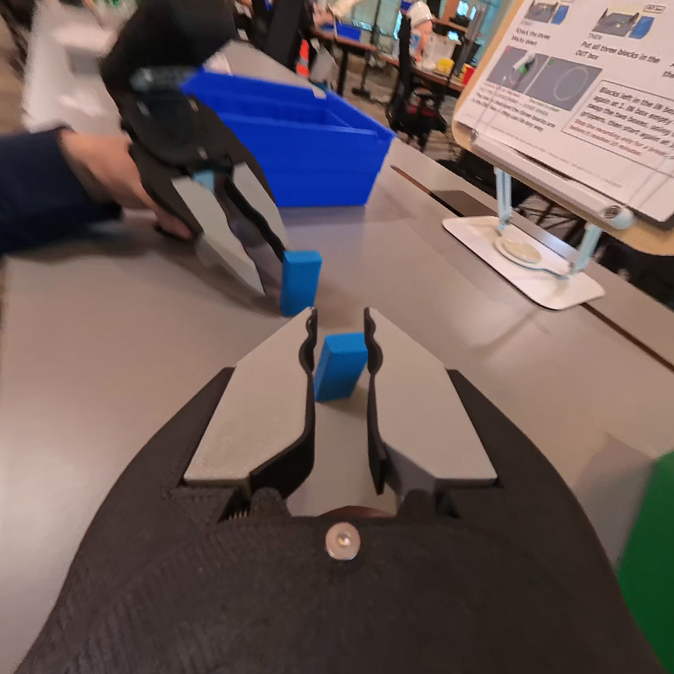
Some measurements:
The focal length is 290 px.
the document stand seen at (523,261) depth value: 43.6 centimetres.
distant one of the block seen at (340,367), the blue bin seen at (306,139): The blue bin.
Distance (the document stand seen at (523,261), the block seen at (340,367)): 39.2 centimetres.
